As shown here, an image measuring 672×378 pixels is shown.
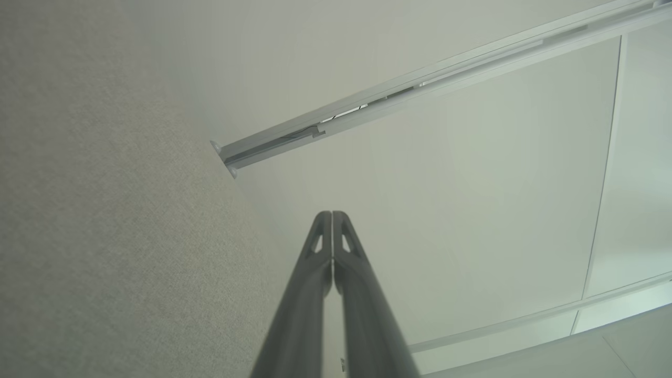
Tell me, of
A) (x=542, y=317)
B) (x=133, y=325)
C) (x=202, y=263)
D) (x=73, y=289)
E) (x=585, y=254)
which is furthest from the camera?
(x=542, y=317)

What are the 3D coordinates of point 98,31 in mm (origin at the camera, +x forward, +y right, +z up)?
(206, -200, 143)

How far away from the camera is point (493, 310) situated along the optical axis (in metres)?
0.978

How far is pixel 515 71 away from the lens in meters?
0.596

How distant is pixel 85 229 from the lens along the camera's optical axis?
148 millimetres

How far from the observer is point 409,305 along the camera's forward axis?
0.939 metres

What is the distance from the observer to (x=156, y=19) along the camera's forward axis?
1.645 ft

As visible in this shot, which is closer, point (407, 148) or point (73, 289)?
point (73, 289)

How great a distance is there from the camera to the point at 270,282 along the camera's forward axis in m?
0.364

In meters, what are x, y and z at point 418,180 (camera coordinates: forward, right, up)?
(0.714, 0.229, 0.054)

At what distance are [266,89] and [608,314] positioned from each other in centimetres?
163.8

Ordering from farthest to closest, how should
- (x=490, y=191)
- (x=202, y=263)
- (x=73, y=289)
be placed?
(x=490, y=191), (x=202, y=263), (x=73, y=289)

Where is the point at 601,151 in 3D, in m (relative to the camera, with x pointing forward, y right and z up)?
(0.700, 0.757, 0.138)

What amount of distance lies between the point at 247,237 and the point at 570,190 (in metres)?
0.926

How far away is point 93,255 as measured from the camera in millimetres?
147

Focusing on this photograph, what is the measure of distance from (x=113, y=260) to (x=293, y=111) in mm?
511

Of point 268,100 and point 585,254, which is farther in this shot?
point 585,254

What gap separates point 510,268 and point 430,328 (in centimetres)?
37.7

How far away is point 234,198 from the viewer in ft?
1.145

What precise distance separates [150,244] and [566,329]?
1592 mm

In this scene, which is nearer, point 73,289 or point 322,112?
point 73,289

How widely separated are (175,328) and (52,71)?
19.2 centimetres

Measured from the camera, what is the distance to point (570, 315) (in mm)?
1041
